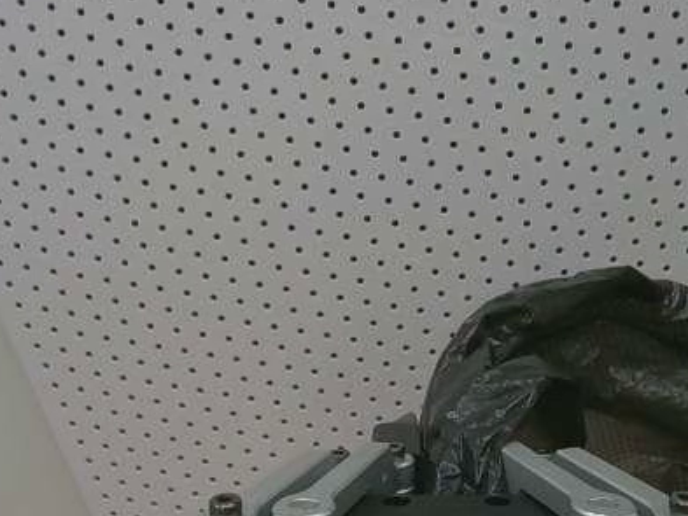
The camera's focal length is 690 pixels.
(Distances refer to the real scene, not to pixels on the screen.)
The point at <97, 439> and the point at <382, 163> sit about thirty centimetres from each other.
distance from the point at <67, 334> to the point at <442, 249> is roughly twenty-seven centimetres
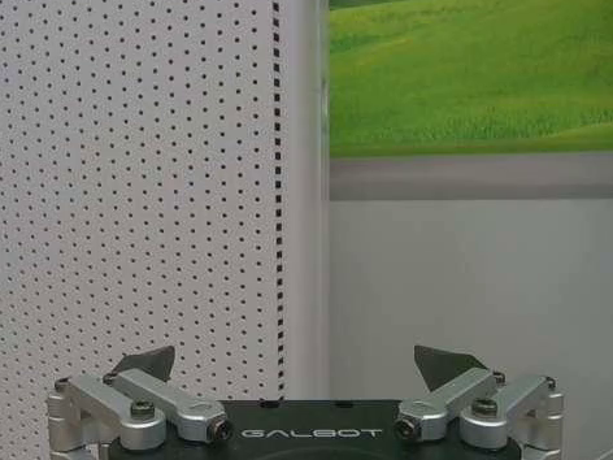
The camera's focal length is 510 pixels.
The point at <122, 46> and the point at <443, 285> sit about seventy-four centimetres from each other.
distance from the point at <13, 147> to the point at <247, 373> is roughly thirty-five centimetres
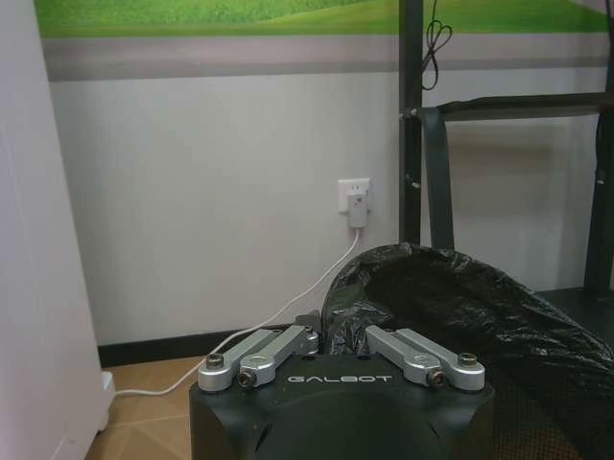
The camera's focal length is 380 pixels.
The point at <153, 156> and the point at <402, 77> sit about fifty-nine centimetres from each other.
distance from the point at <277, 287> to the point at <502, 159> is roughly sixty-nine centimetres
